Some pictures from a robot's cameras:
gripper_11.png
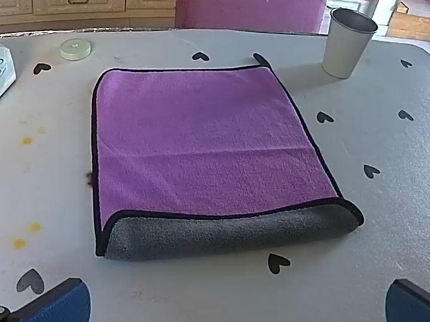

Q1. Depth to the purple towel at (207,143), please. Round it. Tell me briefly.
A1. The purple towel at (207,143) sits about 22 in away.

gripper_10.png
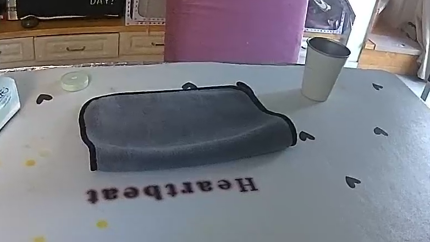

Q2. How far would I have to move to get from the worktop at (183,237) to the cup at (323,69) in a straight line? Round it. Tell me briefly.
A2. It comes to 16 in.

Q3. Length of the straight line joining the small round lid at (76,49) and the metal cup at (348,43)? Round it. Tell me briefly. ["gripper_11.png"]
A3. approx 17 in

